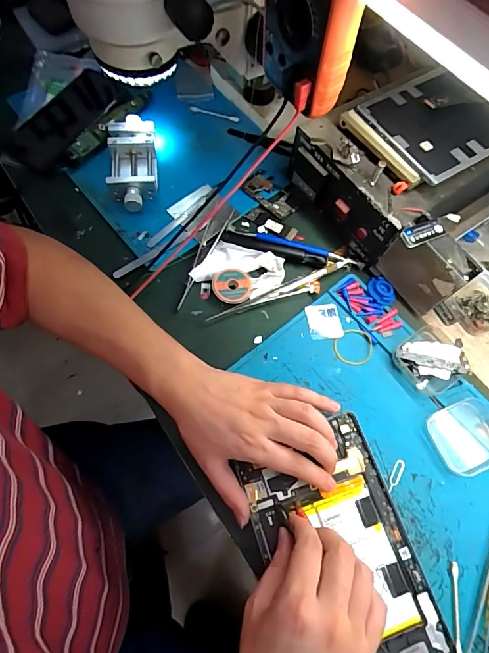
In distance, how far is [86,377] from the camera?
1141 millimetres

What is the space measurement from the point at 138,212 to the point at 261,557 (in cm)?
39.3

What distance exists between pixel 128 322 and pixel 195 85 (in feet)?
1.309

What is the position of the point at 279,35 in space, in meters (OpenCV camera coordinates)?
(0.031, -0.253, 0.328)

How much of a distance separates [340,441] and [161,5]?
43.0 centimetres

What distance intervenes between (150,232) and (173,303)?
0.095 meters

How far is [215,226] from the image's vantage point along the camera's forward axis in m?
0.468

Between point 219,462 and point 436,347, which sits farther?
point 436,347

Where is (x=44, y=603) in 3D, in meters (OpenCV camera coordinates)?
(-0.155, 0.214, 0.292)

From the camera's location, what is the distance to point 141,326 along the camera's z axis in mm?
361

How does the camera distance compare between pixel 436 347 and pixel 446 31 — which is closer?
pixel 446 31

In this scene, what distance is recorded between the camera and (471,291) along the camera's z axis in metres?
0.451

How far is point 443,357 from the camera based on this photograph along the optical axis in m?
0.389

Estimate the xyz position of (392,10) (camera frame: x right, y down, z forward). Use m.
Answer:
(0.109, -0.232, 0.277)

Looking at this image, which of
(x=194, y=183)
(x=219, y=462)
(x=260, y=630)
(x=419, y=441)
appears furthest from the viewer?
(x=194, y=183)

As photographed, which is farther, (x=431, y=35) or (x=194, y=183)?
(x=194, y=183)

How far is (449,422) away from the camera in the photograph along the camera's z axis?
0.378m

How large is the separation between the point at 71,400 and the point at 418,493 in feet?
3.332

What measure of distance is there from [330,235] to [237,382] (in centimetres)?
22.8

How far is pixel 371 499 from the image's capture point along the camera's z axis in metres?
0.347

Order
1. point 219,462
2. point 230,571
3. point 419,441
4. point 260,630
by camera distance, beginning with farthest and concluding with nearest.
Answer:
point 230,571 > point 419,441 > point 219,462 > point 260,630

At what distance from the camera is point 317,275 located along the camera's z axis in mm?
440

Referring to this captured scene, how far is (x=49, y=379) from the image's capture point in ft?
3.683
